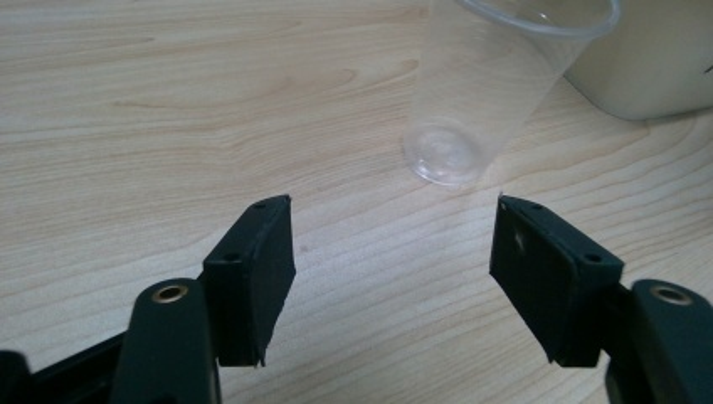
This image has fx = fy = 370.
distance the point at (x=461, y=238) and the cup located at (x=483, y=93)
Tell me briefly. ~7.0 cm
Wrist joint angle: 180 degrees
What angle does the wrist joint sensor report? The wrist joint sensor reports 180 degrees.
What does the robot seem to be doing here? Reaching for a plastic cup
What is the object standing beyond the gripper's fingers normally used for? It is normally used for holding drinks.
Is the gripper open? Yes, it's open
